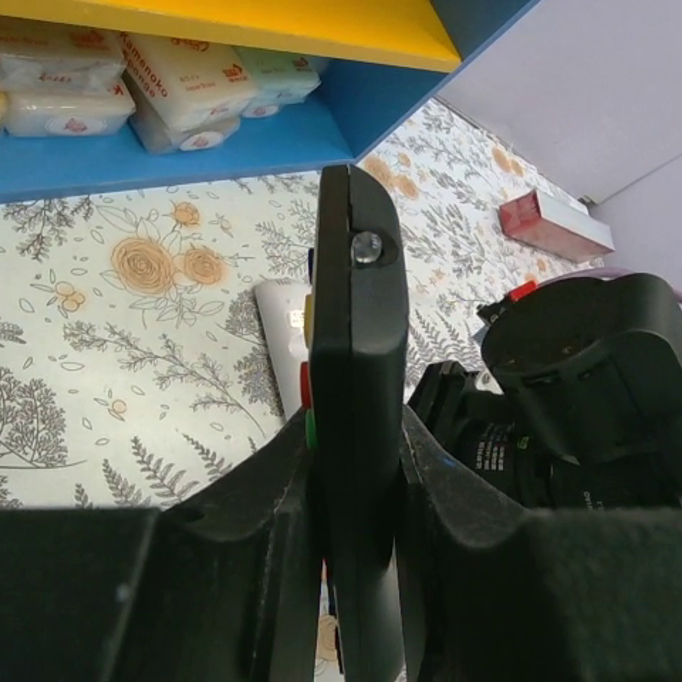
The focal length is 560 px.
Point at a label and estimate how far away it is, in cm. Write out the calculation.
Location: (71, 127)
Edges: (46, 126), (105, 126)
Span in the image = 105 − 46 = 59 px
Physical span ≈ 3.3 cm
Depth = focal length × physical span / span in the image = 560 × 3.3 / 59 = 31.3 cm
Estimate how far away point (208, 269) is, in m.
0.375
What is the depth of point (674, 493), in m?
0.215
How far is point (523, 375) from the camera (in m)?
0.204
